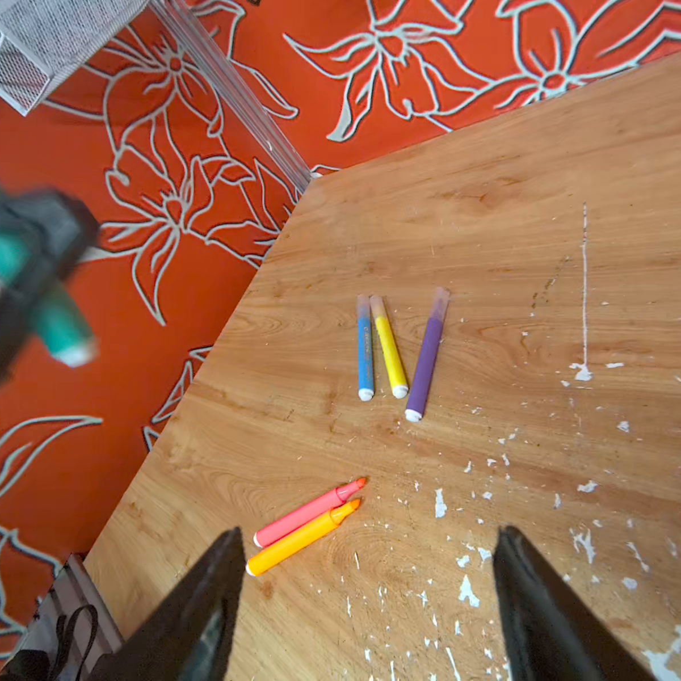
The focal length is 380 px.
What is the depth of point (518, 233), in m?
0.392
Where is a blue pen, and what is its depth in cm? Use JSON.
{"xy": [361, 299], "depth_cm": 46.4}
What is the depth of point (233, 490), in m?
0.427
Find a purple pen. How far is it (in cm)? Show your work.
Position in the image: (433, 334)
Opposite edges: (412, 421), (445, 289)
Apparent span = √((445 − 412)² + (421 − 289)²) = 136 px
Real span ≈ 13.5 cm
Distance = focal length × real span ÷ apparent span = 380 × 13.5 ÷ 136 = 37.7 cm
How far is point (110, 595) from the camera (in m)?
0.449
